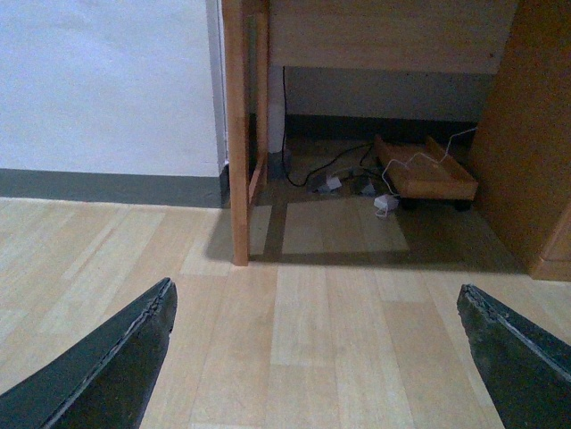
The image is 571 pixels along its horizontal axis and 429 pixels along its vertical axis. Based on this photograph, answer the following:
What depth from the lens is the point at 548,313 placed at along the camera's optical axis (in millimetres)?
808

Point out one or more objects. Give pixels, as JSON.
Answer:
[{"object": "wheeled wooden stand", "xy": [424, 170]}]

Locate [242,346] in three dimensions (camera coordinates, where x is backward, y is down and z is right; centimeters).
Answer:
(-70.8, 25.2, -8.6)

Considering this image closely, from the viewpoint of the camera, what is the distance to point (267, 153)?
1.256m

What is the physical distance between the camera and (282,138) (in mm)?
1282

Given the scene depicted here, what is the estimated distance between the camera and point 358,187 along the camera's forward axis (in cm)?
133.5

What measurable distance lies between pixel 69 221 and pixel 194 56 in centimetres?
63.2

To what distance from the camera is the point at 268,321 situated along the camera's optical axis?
0.768 m

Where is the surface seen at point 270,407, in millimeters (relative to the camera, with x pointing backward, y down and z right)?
(-601, 319, -24)

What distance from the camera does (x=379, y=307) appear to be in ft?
2.663

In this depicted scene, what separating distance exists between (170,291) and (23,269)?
1.023 metres

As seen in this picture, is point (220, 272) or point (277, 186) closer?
point (220, 272)

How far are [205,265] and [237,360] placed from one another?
1.017 ft

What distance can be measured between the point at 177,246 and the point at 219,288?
0.726 ft

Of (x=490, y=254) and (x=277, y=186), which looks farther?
(x=277, y=186)

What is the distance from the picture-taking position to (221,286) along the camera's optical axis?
859 mm

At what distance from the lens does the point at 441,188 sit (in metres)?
1.149

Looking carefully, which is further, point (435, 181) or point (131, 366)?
point (435, 181)
